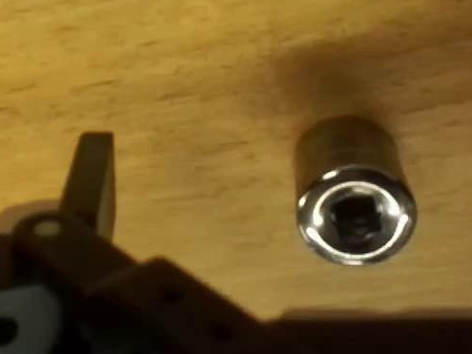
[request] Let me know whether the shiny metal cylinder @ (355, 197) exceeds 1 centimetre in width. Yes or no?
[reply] yes
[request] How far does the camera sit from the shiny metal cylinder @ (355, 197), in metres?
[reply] 0.159 metres
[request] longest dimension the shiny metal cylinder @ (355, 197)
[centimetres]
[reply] 3.7 centimetres
